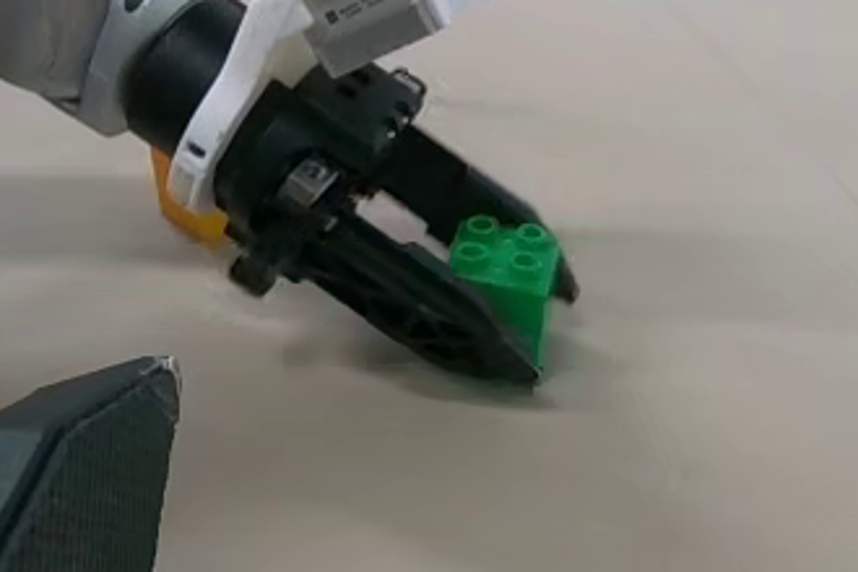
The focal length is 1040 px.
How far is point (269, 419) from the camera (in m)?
0.28
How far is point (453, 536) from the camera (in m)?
0.25
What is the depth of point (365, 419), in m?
0.28
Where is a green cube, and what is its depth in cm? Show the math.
Pixel: (510, 263)
Edges: (463, 280), (550, 297)
Apparent span = √((550 - 463)² + (297 - 280)²) = 89 px
True span ≈ 2.4 cm
Distance from the camera = focal length · true span / apparent span = 1040 · 2.4 / 89 = 28.0 cm
